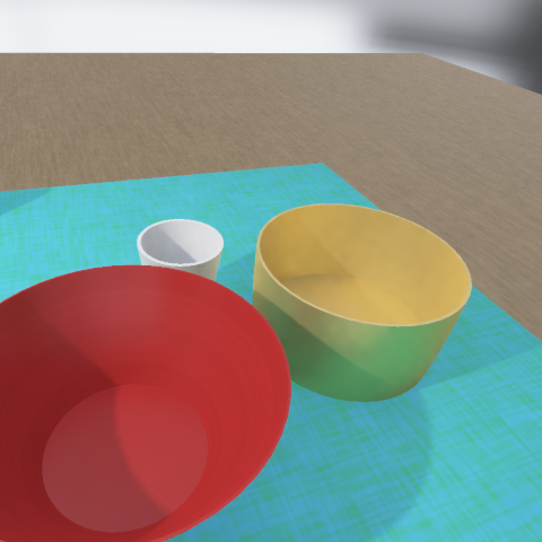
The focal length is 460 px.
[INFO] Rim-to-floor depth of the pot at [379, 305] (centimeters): 8
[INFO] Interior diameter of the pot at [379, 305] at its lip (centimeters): 17
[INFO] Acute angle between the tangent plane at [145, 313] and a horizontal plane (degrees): 62
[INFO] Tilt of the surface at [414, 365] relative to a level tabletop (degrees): 86
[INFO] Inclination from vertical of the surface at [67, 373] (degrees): 31
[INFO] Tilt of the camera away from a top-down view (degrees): 54
